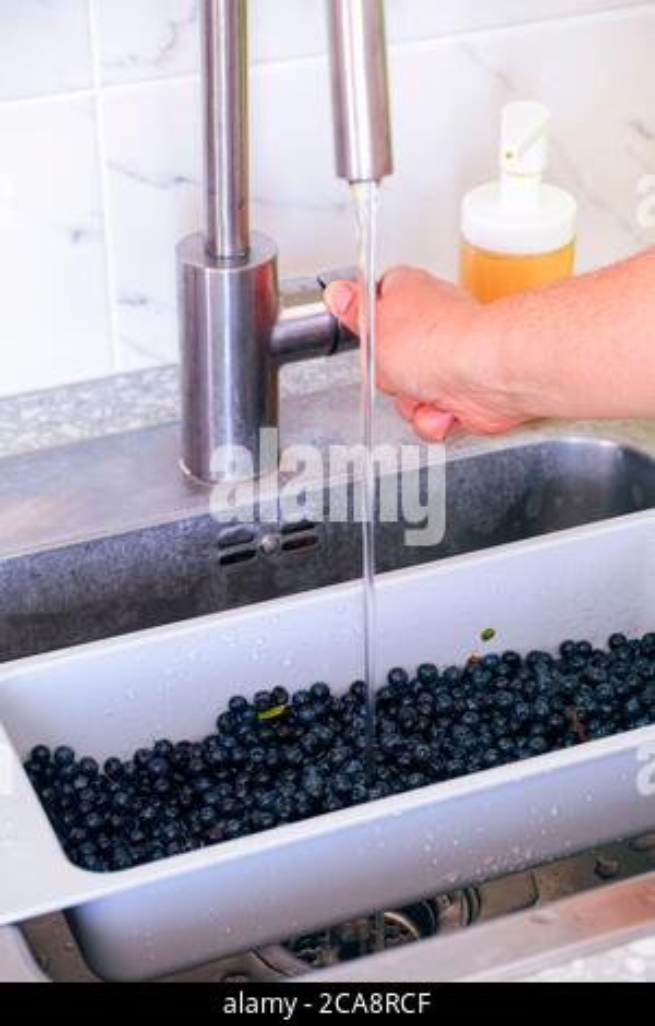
Does the soap dispenser bottle measure less than 0.11 metres from side to side?
Answer: yes
Would you mind estimating how wide the faucet base is (m)?
Answer: 0.05
Guess the length of the faucet base. Measure in m.
Answer: 0.13
Is the breadth of the white pump nozzle smaller than 0.055 metres?
Answer: yes
dist the faucet base at x=228, y=361 to the soap dispenser bottle at x=518, y=215 (m)?
Answer: 0.21
From the camera, how far is the white pump nozzle (m)?
Answer: 1.53
